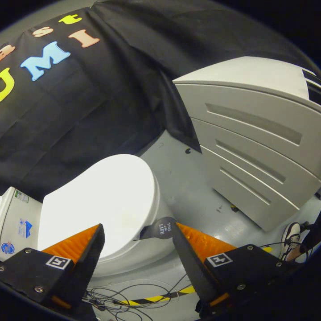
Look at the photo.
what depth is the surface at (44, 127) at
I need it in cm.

About 78.3 cm from the camera.

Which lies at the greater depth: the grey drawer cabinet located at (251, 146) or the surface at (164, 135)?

That would be the surface at (164, 135).

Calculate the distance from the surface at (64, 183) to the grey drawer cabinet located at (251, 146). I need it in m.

Around 1.211 m, point to point.

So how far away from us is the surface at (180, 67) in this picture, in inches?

Close to 28.4 in.

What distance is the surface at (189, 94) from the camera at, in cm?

I'd say 29.1 cm.

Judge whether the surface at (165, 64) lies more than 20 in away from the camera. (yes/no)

yes

